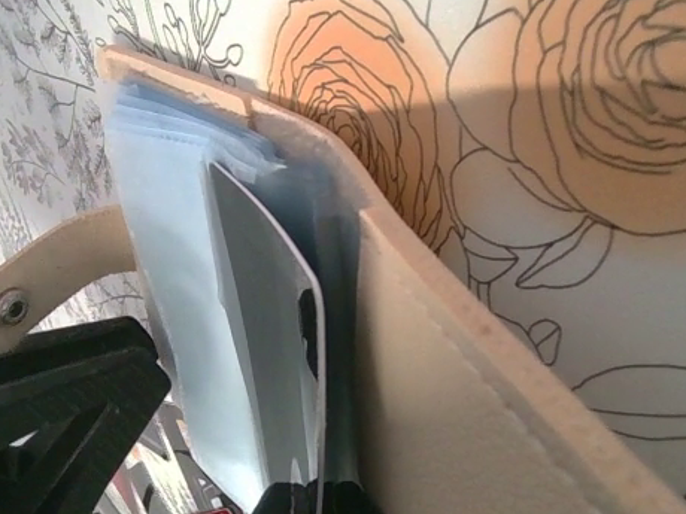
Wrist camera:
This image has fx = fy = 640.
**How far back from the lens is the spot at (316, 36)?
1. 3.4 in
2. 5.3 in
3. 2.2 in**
1

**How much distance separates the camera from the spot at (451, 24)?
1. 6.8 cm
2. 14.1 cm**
1

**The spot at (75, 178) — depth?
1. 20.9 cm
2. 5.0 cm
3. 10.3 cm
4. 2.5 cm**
1

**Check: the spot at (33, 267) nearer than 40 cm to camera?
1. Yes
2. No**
1

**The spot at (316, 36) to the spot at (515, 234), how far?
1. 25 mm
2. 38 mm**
2

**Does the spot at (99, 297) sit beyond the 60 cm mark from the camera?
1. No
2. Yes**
1

